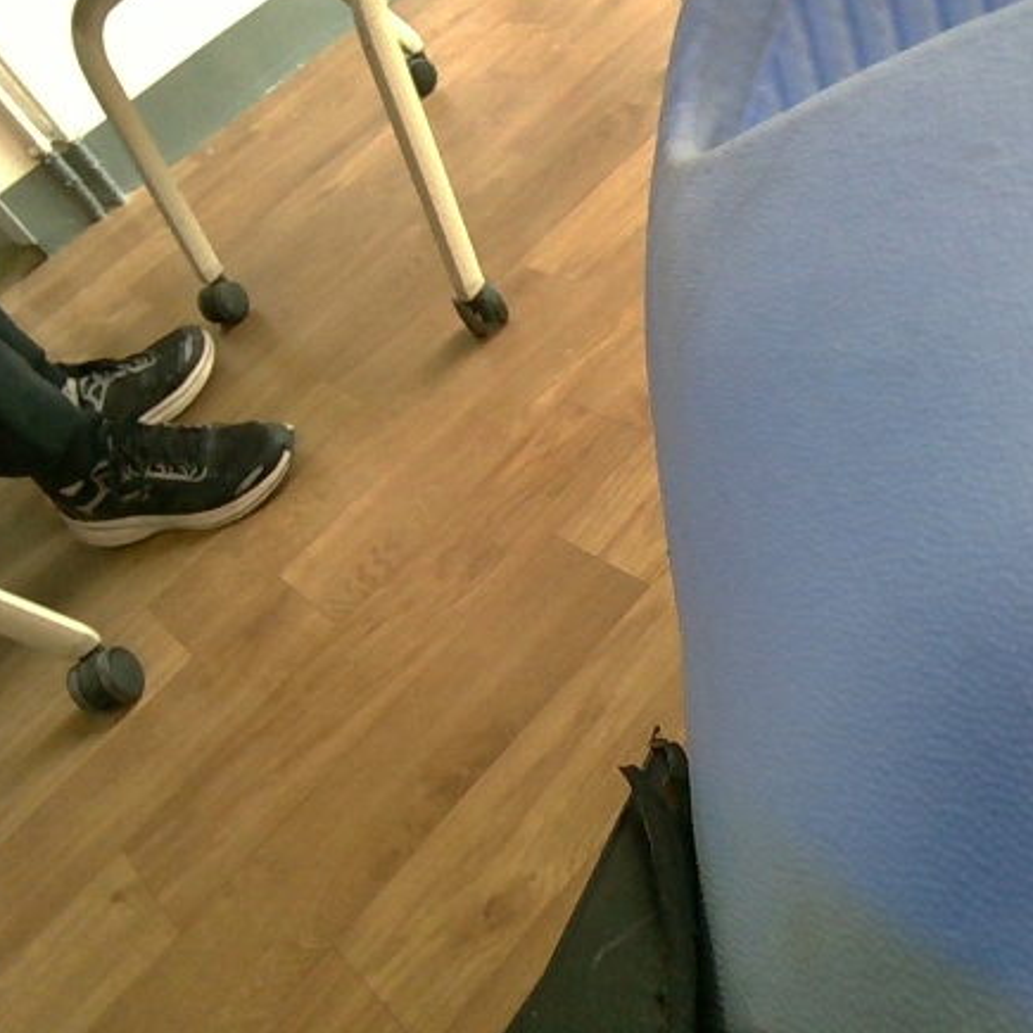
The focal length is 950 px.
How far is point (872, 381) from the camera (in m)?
0.064
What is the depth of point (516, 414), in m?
0.906
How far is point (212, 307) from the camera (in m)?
1.093
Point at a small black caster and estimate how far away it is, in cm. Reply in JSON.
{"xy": [222, 302], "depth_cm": 108.9}
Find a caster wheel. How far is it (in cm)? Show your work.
Pixel: (105, 682)
Endpoints: (92, 653), (120, 709)
Size in the image = √((120 − 92)² + (709 − 653)²) = 63 px
True size ≈ 5.2 cm
Depth = focal length × true size / size in the image = 950 × 5.2 / 63 = 78.4 cm
